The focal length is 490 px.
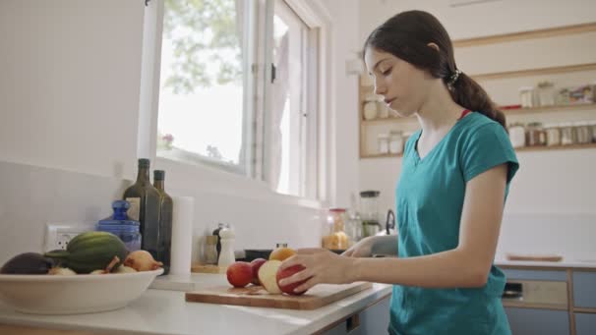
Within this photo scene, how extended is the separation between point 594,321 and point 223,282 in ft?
7.52

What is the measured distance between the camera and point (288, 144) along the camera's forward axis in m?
3.01

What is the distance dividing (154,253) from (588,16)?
3.35 m

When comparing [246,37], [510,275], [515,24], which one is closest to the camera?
[246,37]

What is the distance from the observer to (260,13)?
2.44 m

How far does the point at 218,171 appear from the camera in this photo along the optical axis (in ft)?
6.39

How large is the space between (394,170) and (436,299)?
2793 mm

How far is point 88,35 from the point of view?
49.3 inches

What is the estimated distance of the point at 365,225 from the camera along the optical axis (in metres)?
3.49

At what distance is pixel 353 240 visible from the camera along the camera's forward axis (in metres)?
3.27

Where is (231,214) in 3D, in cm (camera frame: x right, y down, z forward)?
(-27, 19, 196)

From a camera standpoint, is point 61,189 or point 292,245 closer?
point 61,189

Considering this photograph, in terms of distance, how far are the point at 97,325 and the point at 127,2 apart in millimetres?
1002

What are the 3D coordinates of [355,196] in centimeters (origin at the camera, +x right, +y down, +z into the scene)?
(45, 23, 378)

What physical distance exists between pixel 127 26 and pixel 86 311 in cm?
89

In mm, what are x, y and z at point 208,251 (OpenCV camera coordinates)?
(-318, 299, 1744)

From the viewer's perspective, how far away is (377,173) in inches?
152

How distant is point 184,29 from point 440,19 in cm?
252

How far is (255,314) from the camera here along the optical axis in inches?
34.0

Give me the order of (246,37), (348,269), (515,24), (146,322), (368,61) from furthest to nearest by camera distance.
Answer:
(515,24) > (246,37) > (368,61) > (348,269) > (146,322)

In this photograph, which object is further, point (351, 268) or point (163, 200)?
point (163, 200)

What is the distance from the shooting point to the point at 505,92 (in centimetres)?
352

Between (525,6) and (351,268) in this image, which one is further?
(525,6)
